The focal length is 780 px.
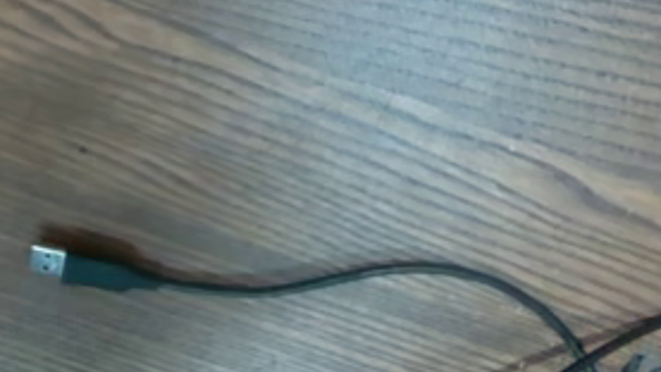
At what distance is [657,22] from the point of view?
31.3 centimetres

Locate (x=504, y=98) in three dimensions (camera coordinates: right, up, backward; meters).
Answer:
(0.067, 0.034, -0.309)

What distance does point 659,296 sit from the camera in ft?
1.08

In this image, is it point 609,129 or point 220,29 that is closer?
point 220,29

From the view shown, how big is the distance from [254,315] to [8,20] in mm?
148

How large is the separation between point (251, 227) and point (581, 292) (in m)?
0.14

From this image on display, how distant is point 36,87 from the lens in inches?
11.14

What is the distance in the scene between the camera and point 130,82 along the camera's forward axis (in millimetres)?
288

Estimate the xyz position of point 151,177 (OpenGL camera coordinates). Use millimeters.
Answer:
(-69, 3, -294)

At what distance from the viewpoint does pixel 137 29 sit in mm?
285

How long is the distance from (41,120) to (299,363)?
0.454ft

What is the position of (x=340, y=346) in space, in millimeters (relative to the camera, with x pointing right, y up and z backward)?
(3, -63, -314)

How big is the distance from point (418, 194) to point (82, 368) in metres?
0.15

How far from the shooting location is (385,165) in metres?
0.31

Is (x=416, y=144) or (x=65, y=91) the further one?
(x=416, y=144)

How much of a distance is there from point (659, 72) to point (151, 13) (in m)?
0.20

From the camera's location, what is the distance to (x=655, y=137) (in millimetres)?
320

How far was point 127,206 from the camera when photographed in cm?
29.4

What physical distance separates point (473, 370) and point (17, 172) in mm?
196

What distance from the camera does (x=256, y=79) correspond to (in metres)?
0.29

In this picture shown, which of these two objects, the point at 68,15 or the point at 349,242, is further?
the point at 349,242
